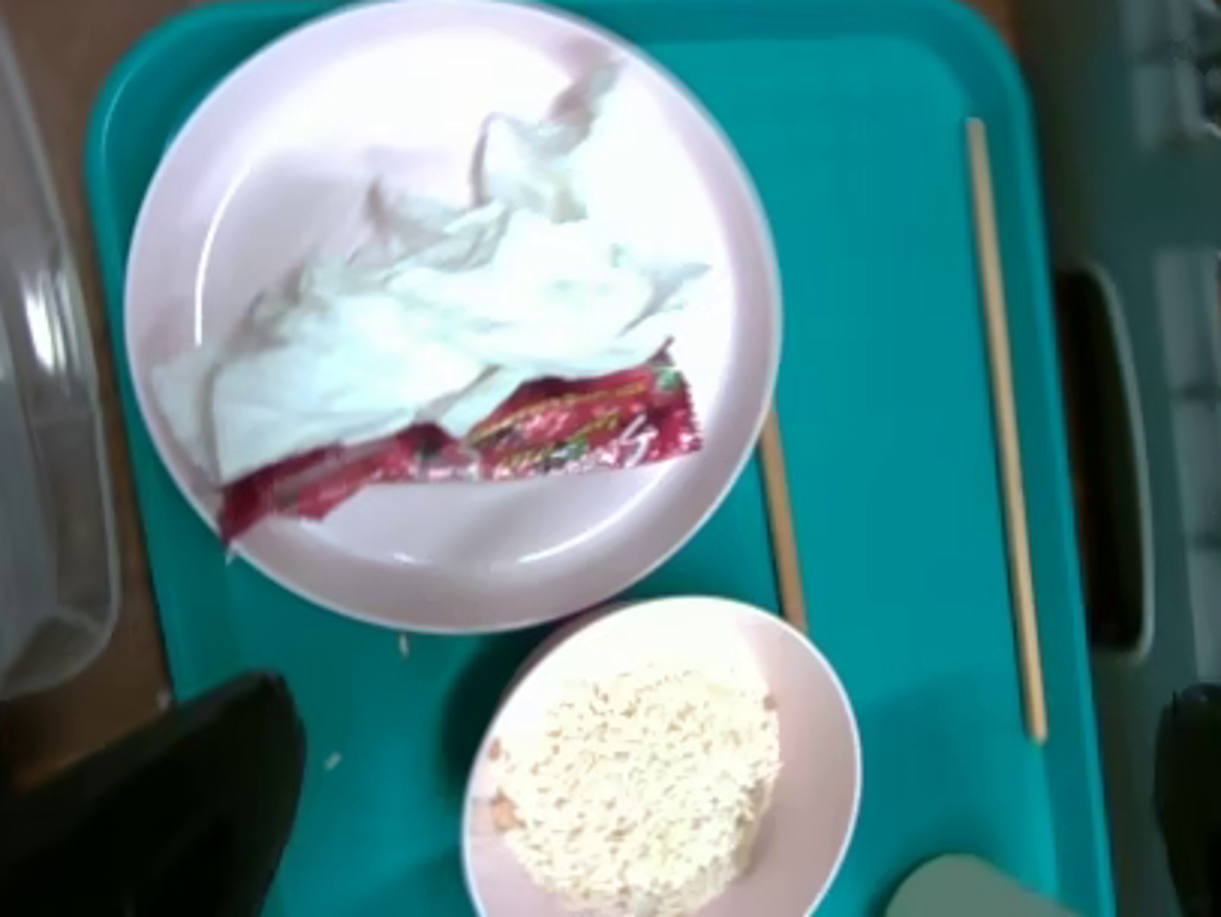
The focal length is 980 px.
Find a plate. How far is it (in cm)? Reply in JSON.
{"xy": [365, 94], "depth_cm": 28.1}
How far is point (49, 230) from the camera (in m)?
0.263
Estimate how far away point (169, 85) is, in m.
0.269
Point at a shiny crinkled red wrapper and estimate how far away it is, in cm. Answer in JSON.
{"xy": [615, 422], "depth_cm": 29.6}
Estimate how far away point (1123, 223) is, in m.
0.343
